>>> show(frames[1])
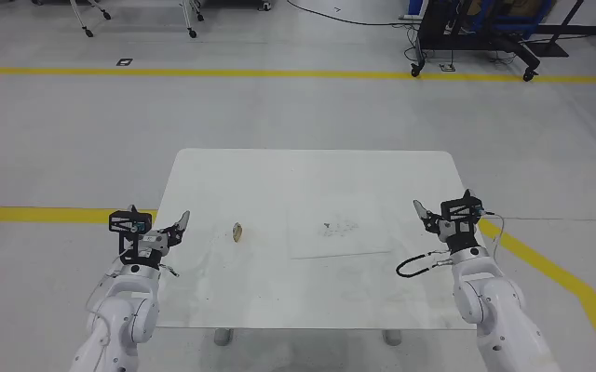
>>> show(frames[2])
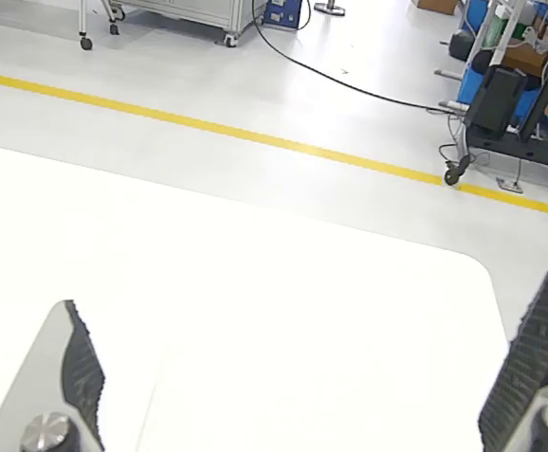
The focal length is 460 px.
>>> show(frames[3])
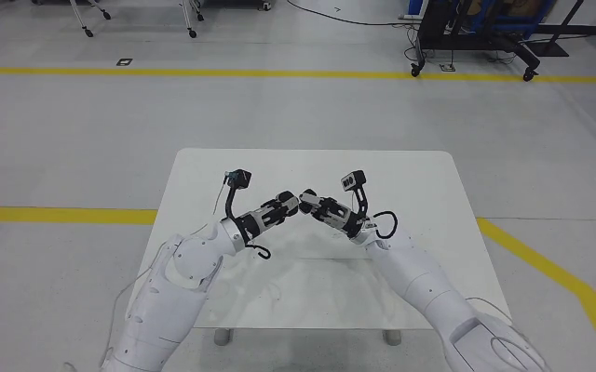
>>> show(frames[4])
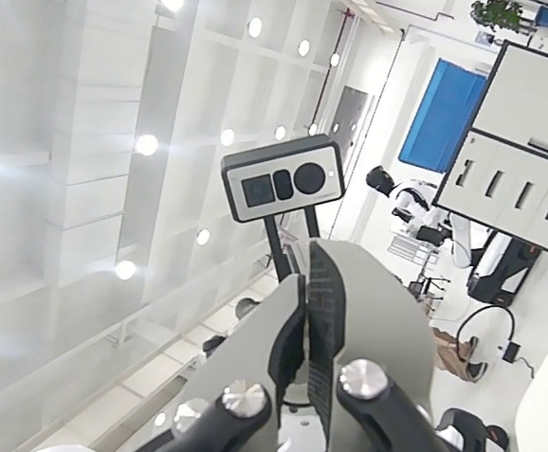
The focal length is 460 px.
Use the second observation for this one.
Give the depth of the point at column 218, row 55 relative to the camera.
2.92 m.
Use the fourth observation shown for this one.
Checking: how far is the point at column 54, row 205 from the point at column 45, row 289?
0.92 m.
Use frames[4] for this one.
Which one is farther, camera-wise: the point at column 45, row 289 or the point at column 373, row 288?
The point at column 45, row 289.
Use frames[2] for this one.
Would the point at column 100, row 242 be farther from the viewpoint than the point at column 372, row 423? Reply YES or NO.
YES.
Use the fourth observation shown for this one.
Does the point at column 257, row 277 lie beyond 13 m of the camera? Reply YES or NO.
NO.
